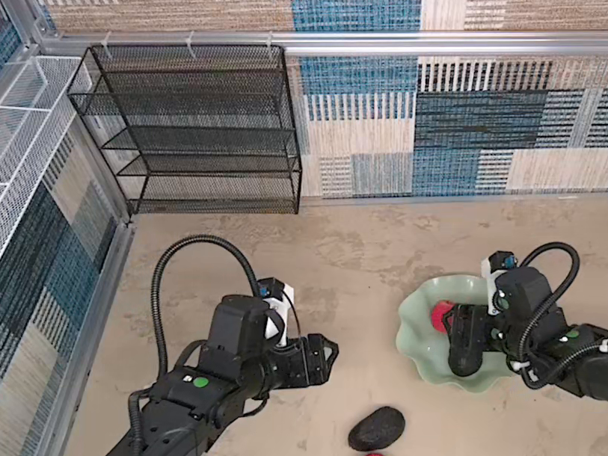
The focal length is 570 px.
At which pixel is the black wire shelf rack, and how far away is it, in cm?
(181, 129), 112.2 cm
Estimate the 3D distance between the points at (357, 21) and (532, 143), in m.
0.450
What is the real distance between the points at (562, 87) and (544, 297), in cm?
54.3
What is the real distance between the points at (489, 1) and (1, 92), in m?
0.772
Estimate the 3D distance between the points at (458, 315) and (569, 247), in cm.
18.2
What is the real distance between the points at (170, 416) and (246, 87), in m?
0.686
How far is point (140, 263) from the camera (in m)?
1.139
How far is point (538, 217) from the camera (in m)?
1.209
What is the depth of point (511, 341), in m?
0.762
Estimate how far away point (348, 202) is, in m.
1.270
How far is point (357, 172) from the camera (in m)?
1.219
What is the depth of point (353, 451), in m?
0.870
